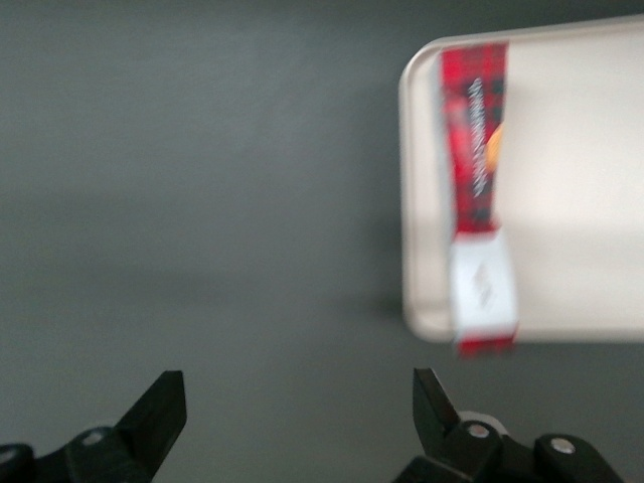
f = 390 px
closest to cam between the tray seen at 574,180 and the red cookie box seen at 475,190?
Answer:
the red cookie box
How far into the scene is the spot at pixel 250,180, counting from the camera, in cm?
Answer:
37.8 cm
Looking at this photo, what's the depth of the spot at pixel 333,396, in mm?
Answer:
422 mm
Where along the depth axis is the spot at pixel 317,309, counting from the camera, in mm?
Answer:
400 mm
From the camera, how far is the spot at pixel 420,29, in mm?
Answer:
329 mm
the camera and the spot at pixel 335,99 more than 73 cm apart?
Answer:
no
